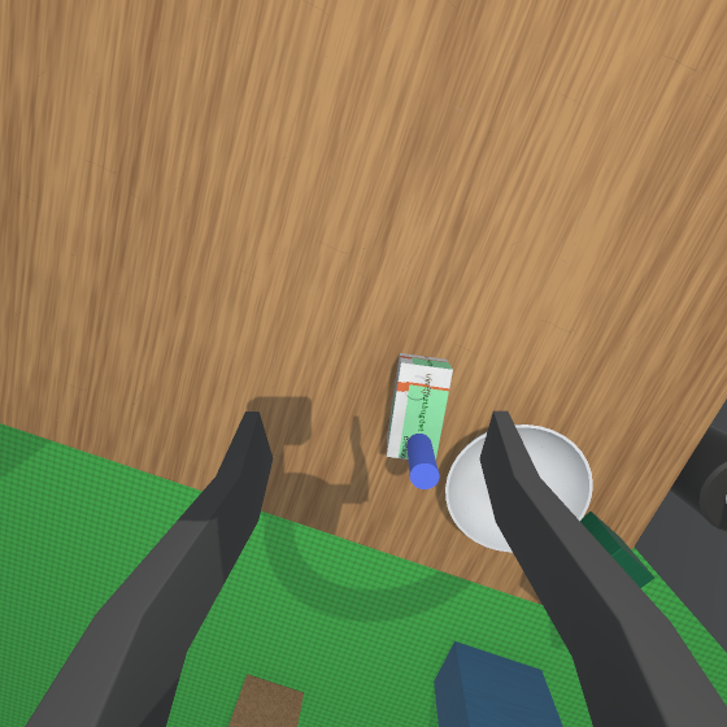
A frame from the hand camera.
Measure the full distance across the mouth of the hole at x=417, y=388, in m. 0.024 m
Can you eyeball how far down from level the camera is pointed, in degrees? 75 deg
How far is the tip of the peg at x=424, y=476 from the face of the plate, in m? 0.058 m
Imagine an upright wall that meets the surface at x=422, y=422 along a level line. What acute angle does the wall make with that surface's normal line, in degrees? 0 deg
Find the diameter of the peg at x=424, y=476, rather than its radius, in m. 0.024 m
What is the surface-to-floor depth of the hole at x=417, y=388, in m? 0.004 m
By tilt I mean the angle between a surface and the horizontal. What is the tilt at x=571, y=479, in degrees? 47 deg
